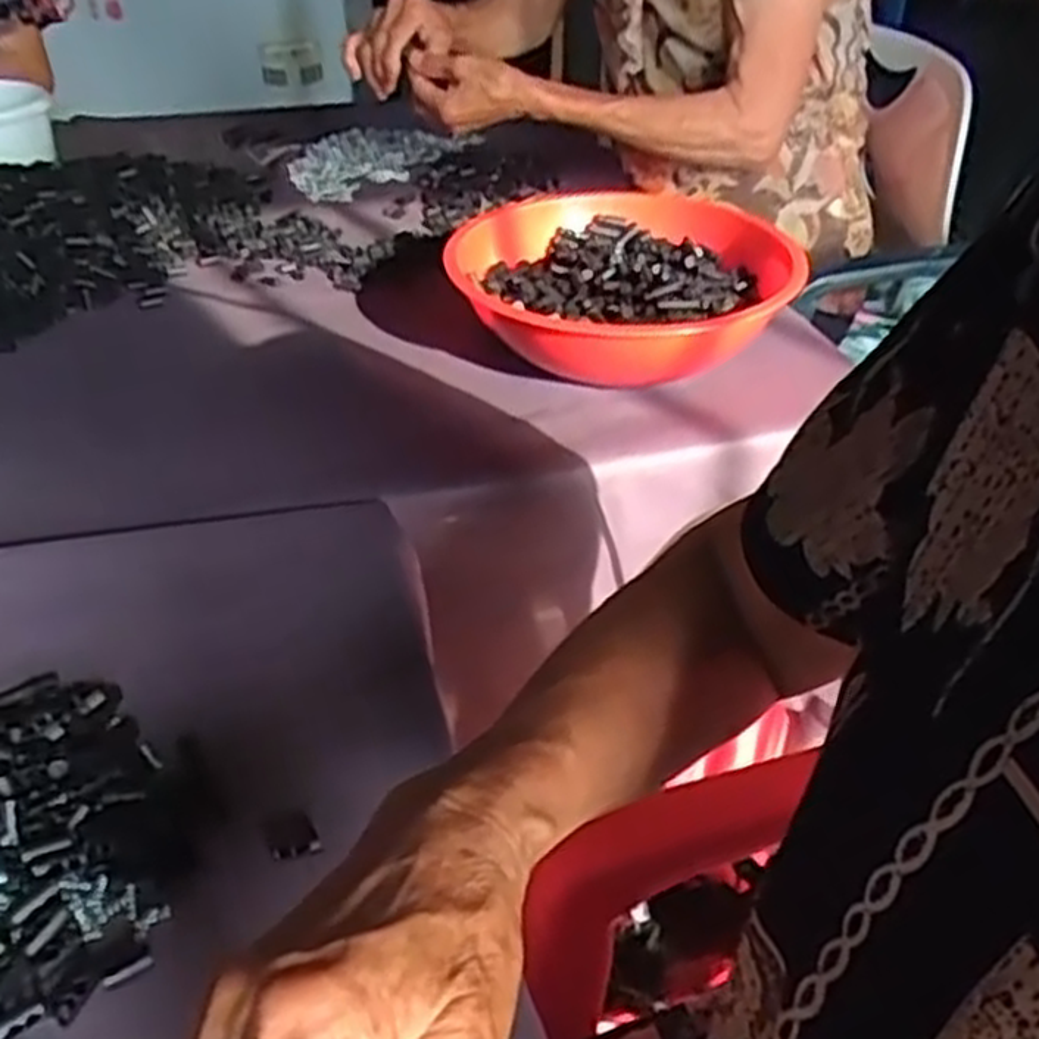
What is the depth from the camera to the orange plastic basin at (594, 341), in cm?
77.6
